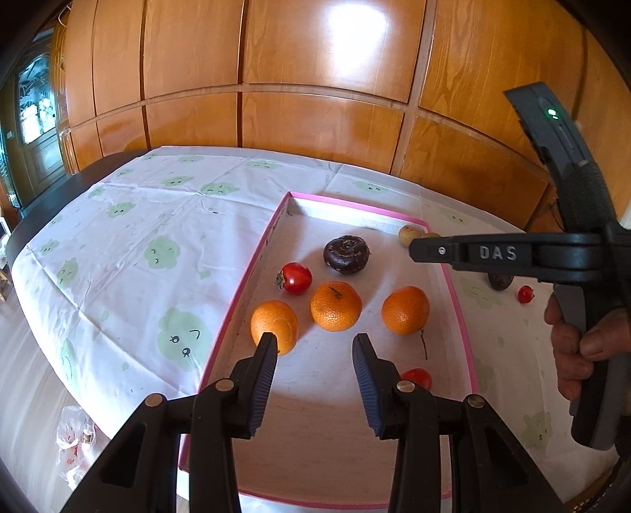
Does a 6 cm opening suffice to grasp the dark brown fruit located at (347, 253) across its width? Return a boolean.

True

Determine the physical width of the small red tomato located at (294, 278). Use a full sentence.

Width-wise, the small red tomato located at (294, 278) comes in at 2.8 cm.

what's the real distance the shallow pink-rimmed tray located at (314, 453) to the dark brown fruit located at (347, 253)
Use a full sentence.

Going straight from the shallow pink-rimmed tray located at (314, 453) to the dark brown fruit located at (347, 253) covers 16.9 cm.

